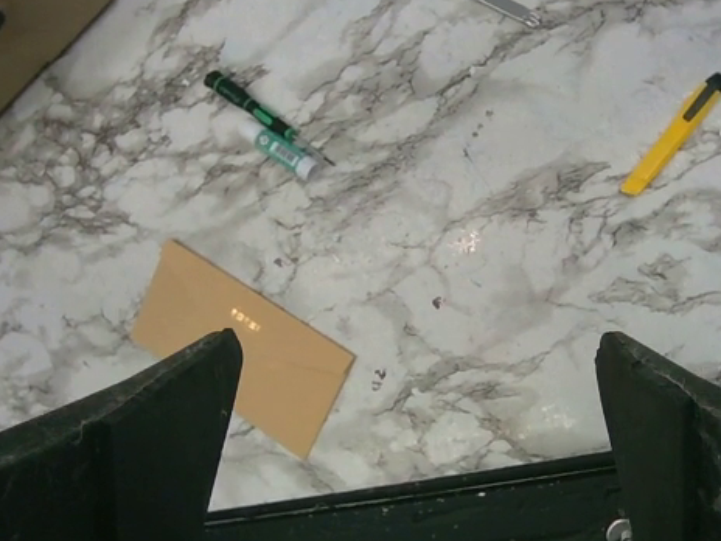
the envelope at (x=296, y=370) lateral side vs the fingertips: left
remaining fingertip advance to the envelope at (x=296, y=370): 20.0 cm
